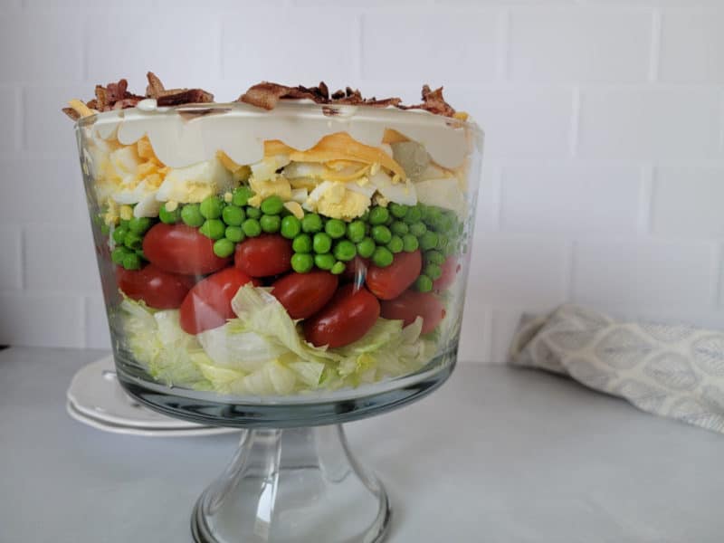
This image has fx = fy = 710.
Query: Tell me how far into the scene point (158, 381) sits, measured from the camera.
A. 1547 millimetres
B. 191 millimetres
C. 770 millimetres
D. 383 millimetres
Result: D
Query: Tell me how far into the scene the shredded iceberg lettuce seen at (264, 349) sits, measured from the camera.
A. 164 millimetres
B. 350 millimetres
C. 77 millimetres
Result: B
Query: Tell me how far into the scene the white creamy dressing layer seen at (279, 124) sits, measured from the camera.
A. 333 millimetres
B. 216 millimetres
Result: A
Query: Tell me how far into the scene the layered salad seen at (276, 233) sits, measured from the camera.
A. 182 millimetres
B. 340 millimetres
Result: B
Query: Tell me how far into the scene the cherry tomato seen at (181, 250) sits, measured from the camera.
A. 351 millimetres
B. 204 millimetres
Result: A
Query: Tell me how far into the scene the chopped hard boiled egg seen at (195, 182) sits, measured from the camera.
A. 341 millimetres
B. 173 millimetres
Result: A
